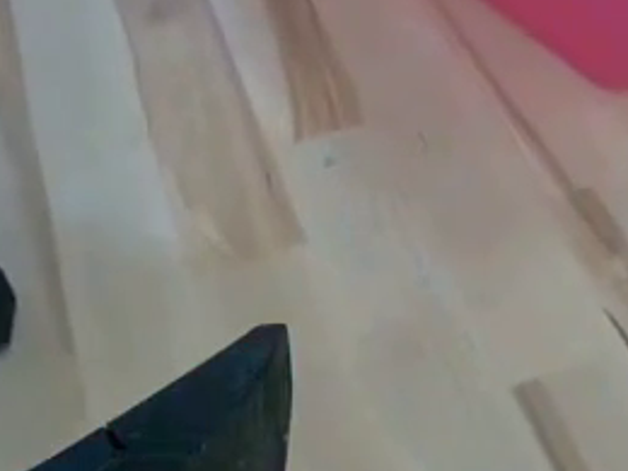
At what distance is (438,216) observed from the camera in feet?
0.967

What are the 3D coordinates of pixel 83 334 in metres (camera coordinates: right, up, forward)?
(-0.077, -0.034, 0.281)

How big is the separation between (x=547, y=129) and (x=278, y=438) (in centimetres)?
24.6

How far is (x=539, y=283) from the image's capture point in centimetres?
27.4

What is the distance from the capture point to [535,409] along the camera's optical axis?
249 mm

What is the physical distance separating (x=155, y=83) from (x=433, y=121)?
120 millimetres

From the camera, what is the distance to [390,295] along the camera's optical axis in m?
0.278

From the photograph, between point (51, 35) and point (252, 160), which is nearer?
point (252, 160)

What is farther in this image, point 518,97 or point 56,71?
point 56,71

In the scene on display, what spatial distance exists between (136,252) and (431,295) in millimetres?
109

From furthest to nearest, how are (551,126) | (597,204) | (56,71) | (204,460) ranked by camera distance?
(56,71) → (551,126) → (597,204) → (204,460)

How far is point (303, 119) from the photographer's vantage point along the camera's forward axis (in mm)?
329

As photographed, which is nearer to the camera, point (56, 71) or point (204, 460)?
point (204, 460)

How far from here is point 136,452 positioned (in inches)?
2.83

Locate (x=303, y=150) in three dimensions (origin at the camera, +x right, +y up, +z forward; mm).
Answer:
(-3, 34, 318)

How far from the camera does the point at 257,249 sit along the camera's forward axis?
294 mm

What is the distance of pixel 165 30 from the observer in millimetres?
367

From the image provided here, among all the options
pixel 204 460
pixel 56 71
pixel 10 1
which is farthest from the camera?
pixel 10 1

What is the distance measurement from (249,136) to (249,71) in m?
0.037

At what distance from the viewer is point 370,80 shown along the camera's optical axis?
337mm

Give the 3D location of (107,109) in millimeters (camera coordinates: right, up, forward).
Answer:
(-84, 52, 341)

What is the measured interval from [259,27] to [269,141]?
68 millimetres

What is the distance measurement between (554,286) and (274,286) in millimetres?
99
